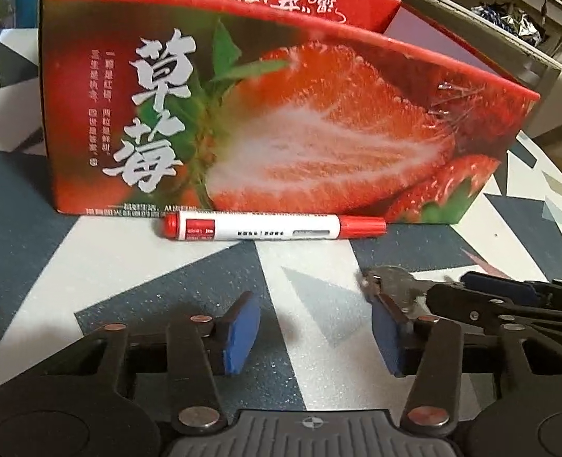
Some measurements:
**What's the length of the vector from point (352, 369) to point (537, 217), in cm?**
30.8

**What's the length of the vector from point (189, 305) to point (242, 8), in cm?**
14.0

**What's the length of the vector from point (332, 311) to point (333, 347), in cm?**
2.3

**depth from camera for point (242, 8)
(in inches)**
5.7

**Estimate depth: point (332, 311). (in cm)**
21.0

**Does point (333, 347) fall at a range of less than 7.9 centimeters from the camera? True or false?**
false

